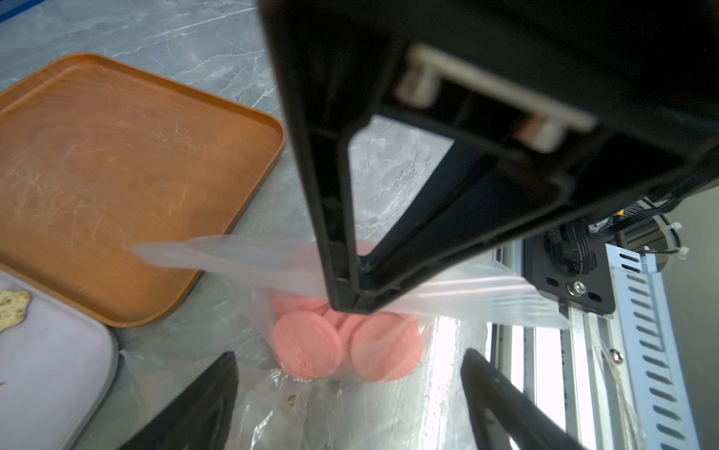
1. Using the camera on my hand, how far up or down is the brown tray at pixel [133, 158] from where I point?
up 0.025 m
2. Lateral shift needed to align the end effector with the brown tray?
left 0.221 m
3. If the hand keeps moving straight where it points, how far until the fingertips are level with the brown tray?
approx. 0.193 m
